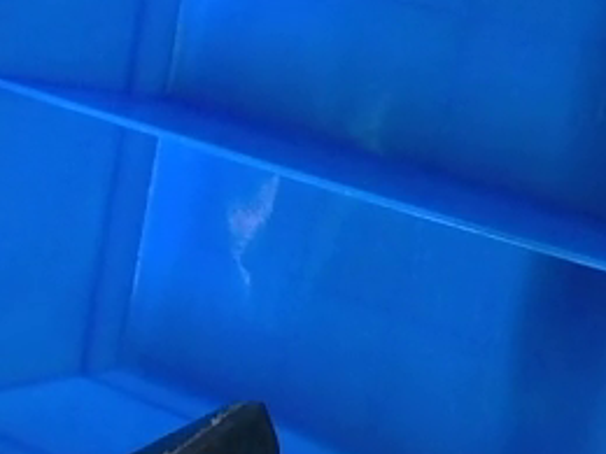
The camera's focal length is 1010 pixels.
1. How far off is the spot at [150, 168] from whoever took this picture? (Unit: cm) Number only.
31.3
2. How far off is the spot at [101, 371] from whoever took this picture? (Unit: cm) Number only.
31.5
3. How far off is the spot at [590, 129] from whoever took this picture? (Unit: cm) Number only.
23.5
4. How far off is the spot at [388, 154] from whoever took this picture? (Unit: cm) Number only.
26.8
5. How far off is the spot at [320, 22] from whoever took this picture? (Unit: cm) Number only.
27.9
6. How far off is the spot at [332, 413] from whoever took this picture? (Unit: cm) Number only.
28.1
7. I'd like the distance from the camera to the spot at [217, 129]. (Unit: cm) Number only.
25.7
